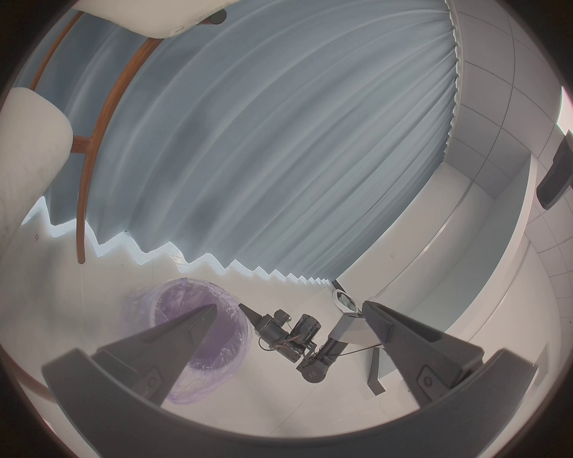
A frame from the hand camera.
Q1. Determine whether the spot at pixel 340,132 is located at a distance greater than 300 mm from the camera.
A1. yep

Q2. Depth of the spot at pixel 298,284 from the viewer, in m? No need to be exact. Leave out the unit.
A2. 1.38

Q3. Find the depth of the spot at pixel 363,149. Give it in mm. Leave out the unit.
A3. 722

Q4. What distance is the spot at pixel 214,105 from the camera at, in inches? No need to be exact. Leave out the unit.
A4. 13

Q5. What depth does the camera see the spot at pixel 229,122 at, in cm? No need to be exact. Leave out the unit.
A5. 35

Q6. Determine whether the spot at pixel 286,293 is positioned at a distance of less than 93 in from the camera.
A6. yep

